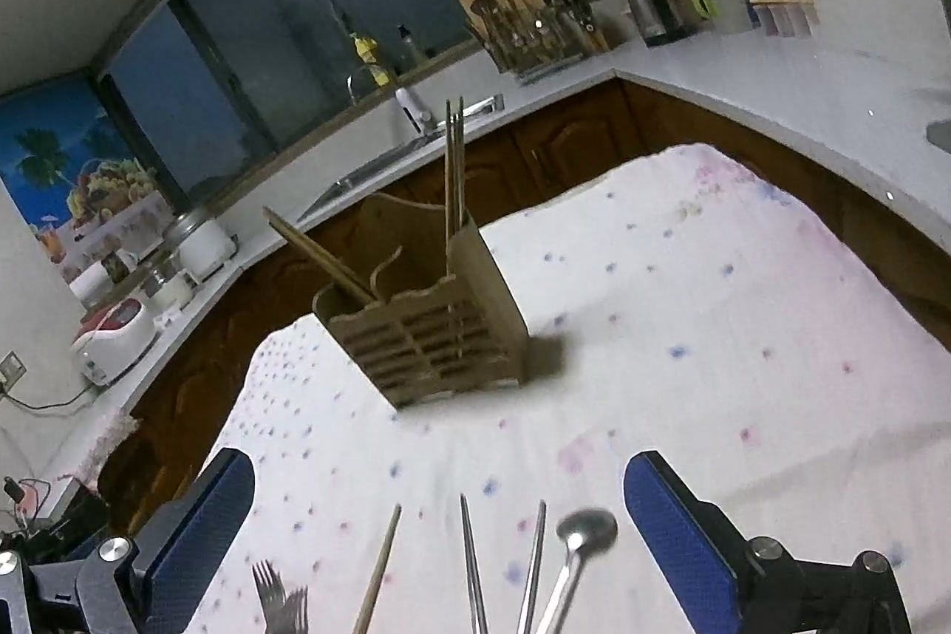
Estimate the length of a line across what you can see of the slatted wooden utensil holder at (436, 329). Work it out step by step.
Actual size ~ 19.0 cm
Edges: (362, 205), (458, 391)
Apparent size = sqrt((458 - 362)**2 + (391 - 205)**2) = 209 px
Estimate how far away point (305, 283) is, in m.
1.593
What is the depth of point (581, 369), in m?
0.359
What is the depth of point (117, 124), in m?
1.914
